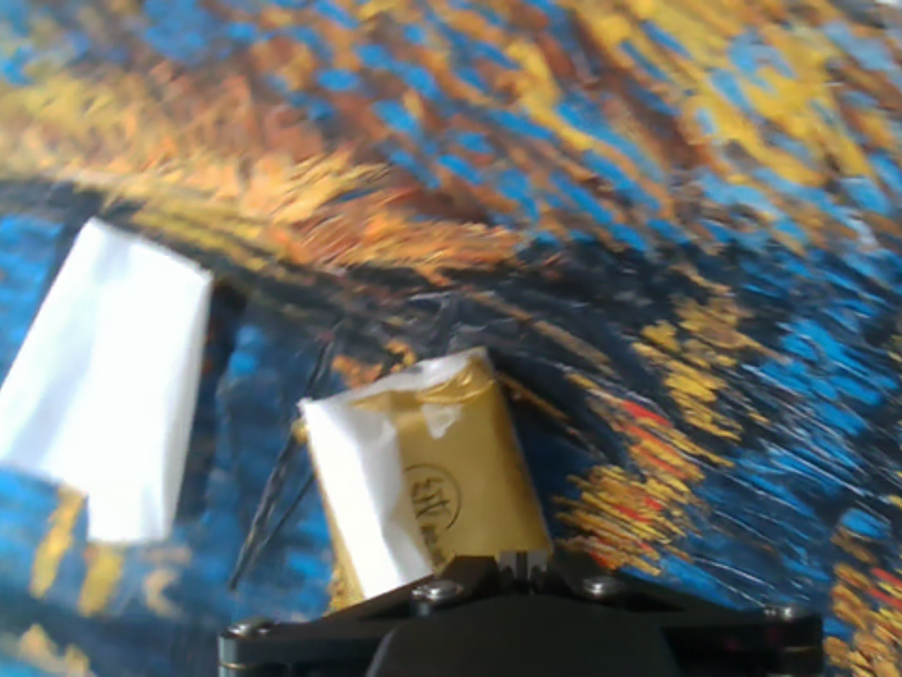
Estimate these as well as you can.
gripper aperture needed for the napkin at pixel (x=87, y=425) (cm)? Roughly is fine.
9 cm.
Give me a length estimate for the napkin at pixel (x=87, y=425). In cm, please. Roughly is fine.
13 cm.
